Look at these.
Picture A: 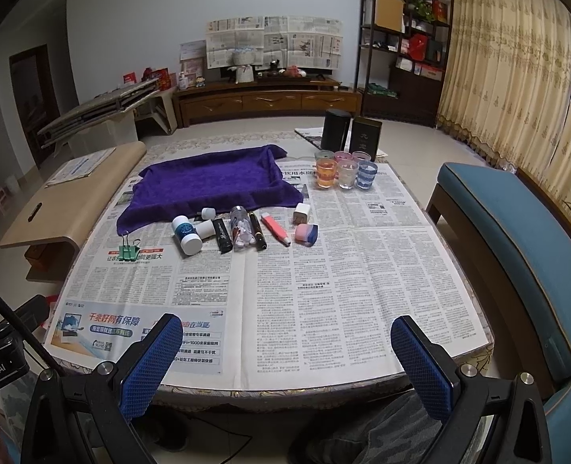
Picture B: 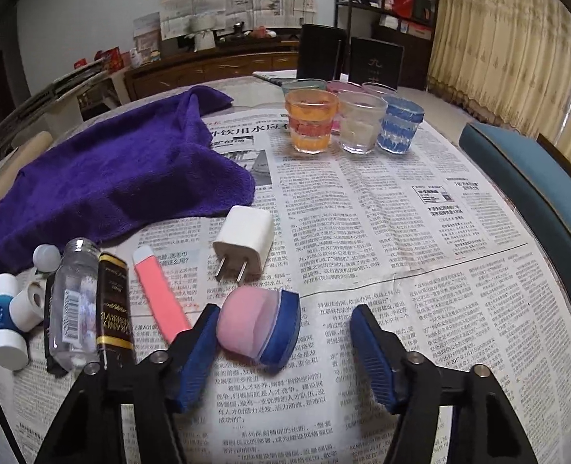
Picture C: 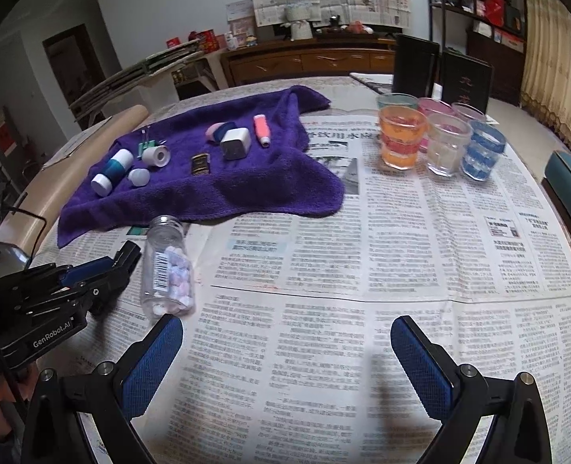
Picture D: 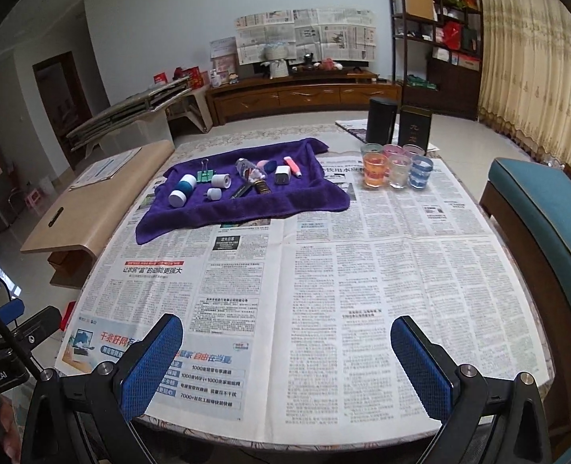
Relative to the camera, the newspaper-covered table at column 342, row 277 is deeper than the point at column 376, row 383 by 0.10 meters.
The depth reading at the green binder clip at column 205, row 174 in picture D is 0.51 meters.
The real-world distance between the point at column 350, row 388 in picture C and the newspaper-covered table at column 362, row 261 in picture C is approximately 0.08 meters.
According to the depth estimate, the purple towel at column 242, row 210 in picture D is 0.39 meters from the camera.
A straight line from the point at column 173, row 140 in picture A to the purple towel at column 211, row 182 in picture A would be 1.71 meters long.
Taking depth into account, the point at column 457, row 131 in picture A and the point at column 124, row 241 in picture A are 2.96 meters apart.
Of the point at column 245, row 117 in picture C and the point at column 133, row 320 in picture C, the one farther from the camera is the point at column 245, row 117 in picture C.
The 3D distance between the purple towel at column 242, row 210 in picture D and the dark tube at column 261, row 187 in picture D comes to 0.08 meters.
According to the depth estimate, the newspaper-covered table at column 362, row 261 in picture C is 0.16 meters from the camera.
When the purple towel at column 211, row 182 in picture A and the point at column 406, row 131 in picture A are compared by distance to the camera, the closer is the purple towel at column 211, row 182 in picture A.
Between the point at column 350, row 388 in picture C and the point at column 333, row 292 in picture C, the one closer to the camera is the point at column 350, row 388 in picture C.
